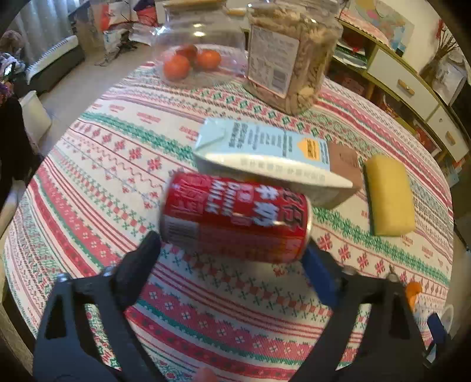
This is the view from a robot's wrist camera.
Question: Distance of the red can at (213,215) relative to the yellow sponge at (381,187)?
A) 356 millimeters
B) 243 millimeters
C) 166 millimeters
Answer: C

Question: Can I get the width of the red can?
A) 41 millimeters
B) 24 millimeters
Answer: A

